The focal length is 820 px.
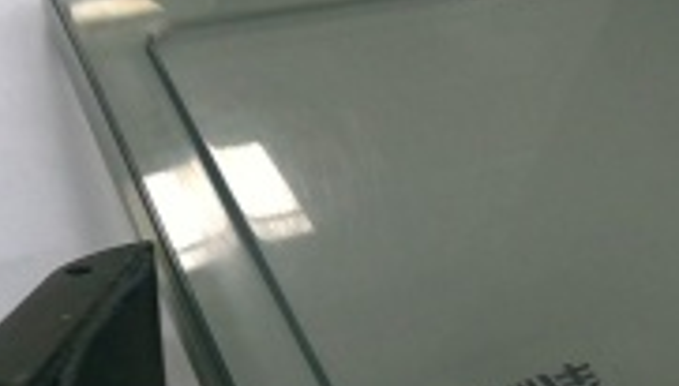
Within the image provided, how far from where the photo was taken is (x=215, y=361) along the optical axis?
0.322 feet

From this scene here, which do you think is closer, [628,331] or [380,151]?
[628,331]

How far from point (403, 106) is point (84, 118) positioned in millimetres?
53

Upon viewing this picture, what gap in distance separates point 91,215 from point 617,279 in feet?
0.27

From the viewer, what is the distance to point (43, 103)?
132mm

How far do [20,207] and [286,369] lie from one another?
1.93 inches

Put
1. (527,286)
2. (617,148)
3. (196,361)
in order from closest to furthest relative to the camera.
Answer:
(196,361) → (527,286) → (617,148)

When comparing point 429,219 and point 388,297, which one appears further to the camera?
point 429,219

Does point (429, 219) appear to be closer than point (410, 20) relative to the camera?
Yes

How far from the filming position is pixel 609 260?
133 mm

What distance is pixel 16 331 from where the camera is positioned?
6.9cm

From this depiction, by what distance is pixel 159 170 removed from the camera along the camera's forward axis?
0.418 ft

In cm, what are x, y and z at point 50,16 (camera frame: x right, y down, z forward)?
(-4.8, -2.9, 14.3)

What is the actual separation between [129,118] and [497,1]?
0.08 m

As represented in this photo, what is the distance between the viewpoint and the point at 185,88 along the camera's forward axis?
0.456 ft

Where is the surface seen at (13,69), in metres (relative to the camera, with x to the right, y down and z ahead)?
(-0.052, -0.019, 0.135)

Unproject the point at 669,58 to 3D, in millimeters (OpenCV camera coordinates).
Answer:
(68, -28, 170)

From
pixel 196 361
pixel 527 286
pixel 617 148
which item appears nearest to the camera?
pixel 196 361

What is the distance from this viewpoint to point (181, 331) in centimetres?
10.1

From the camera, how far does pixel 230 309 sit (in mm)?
103

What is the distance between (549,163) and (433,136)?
0.84 inches

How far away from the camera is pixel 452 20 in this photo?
163 millimetres

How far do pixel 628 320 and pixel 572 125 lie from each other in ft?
0.15
